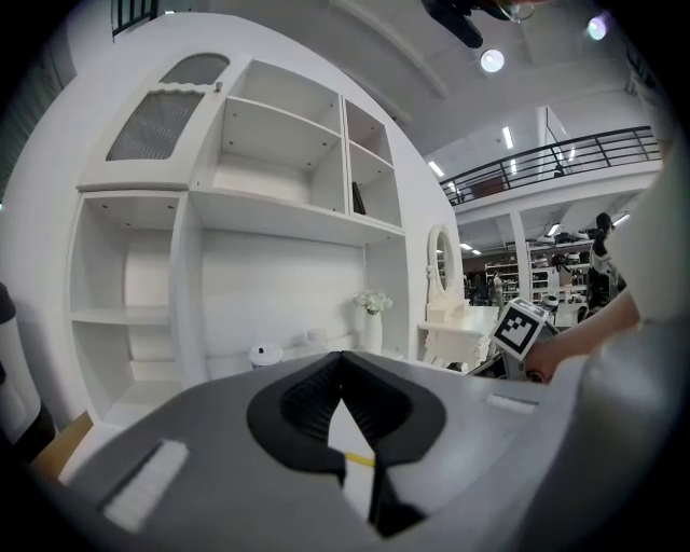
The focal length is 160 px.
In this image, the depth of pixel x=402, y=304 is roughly 62.5cm.
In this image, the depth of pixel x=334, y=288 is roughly 70.7cm.
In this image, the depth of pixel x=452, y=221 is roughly 183.3cm.
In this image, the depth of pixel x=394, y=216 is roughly 64.4cm.
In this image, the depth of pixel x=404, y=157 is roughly 122.6cm.
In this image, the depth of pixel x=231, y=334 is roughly 45.8cm.
